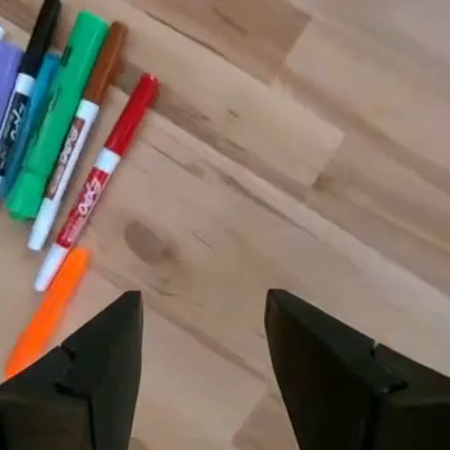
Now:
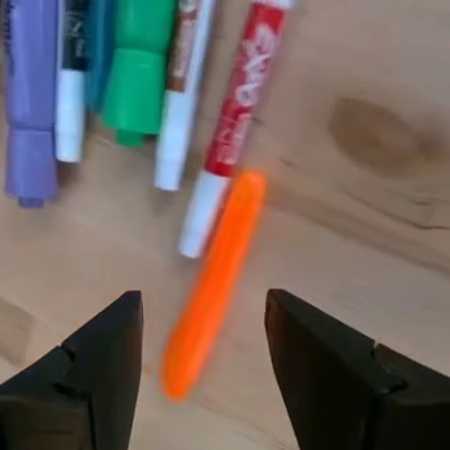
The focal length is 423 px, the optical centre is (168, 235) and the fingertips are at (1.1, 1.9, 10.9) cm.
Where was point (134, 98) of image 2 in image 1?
[26, 196]
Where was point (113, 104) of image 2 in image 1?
[13, 197]
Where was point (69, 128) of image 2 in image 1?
out of view
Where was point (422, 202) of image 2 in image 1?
[163, 280]
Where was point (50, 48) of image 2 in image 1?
out of view
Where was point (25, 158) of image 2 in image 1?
out of view
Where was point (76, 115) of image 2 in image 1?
out of view
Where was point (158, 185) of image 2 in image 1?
[29, 246]
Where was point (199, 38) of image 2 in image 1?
[65, 176]
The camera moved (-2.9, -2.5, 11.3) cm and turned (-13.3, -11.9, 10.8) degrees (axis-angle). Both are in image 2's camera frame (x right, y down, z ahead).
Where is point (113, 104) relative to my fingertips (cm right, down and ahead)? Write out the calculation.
In image 1: (13, 197)
Lens distortion: small, but the point shifts too little to triangulate reliably
Depth by eye ≈ 12.9 cm
Right of the camera = (x - centre x) * depth / focal length = (113 - 168) * 12.9 / 423 = -1.7 cm
Down from the camera = (y - centre y) * depth / focal length = (104 - 235) * 12.9 / 423 = -4.0 cm
Offset = (right, down, depth) - fingertips = (-1.7, -4.0, 12.9) - (1.1, 1.9, 10.9) = (-2.8, -5.9, 2.0) cm
Would the fingertips close on that exact spot? no
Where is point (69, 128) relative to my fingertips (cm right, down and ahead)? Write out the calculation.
In image 1: out of view, so can't triangulate
Depth by eye ≈ 14.4 cm
Right of the camera = (x - centre x) * depth / focal length = (69 - 168) * 14.4 / 423 = -3.4 cm
Down from the camera = (y - centre y) * depth / focal length = (128 - 235) * 14.4 / 423 = -3.6 cm
Offset = (right, down, depth) - fingertips = (-3.4, -3.6, 14.4) - (1.1, 1.9, 10.9) = (-4.5, -5.5, 3.5) cm
Would the fingertips close on that exact spot? no
